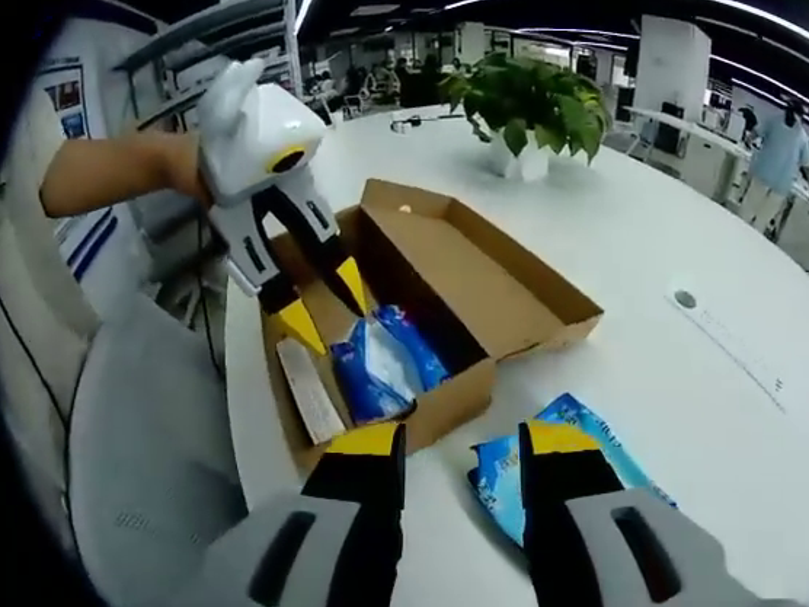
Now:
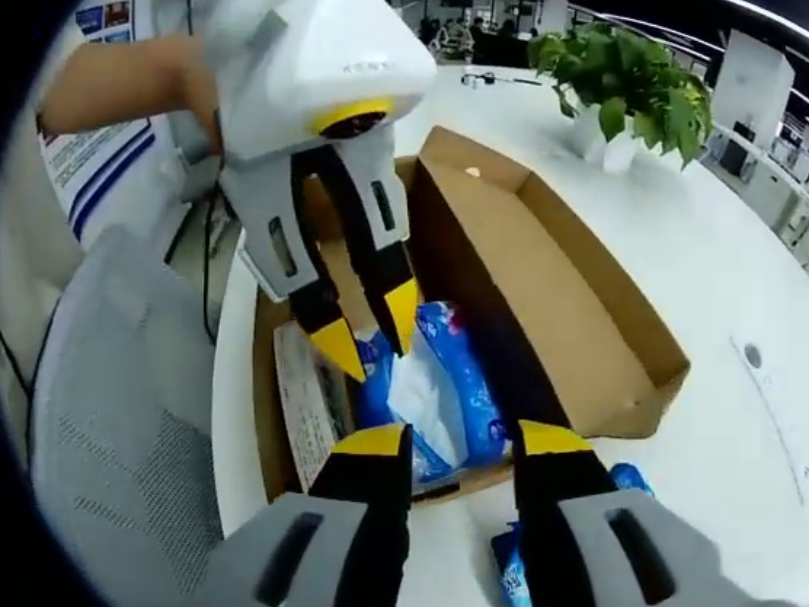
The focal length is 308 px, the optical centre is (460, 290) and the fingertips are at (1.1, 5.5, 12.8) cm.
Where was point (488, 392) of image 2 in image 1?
[438, 359]
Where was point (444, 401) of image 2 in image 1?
[406, 369]
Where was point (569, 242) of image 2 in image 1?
[491, 247]
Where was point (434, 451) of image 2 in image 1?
[403, 399]
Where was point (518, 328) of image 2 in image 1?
[450, 312]
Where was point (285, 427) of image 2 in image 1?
[296, 408]
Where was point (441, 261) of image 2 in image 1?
[391, 281]
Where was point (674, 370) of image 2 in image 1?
[587, 316]
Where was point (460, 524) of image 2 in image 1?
[438, 466]
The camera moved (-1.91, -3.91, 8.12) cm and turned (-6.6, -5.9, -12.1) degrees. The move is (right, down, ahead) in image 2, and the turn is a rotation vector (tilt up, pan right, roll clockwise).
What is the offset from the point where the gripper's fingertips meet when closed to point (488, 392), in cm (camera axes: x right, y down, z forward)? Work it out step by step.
In image 1: (438, 359)
Lens distortion: small
Corrected for the turn = (438, 359) rotated by (6.6, 5.9, 12.1) degrees = (460, 320)
Shift in y = 320 - 392 = -72 px
Pixels from centre = 320 - 290 = 30 px
Depth = (focal length * move down - pixels from centre * move ahead) / shift = (308 * (-3.91) - 30 * 8.12) / (-72) = (-1204.28 - 243.6) / (-72) = -1447.88 / (-72) = 20.1 cm
Right of the camera ~ 1.9 cm
Down from the camera ~ 6.9 cm
Offset = (right, down, depth) - fingertips = (1.9, 6.9, 20.1) - (1.1, 5.5, 12.8) = (0.8, 1.4, 7.3) cm
Between the fingers? no
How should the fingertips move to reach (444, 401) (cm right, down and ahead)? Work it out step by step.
In image 1: (406, 369)
Lens distortion: small
Corrected for the turn = (406, 369) rotated by (6.6, 5.9, 12.1) degrees = (428, 322)
Shift in y = 322 - 401 = -79 px
Pixels from centre = 322 - 290 = 32 px
Depth = (focal length * move down - pixels from centre * move ahead) / shift = (308 * (-3.91) - 32 * 8.12) / (-79) = (-1204.28 - 259.84) / (-79) = -1464.12 / (-79) = 18.5 cm
Right of the camera ~ -1.0 cm
Down from the camera ~ 7.0 cm
Offset = (right, down, depth) - fingertips = (-1.0, 7.0, 18.5) - (1.1, 5.5, 12.8) = (-2.1, 1.5, 5.7) cm
Between the fingers? no
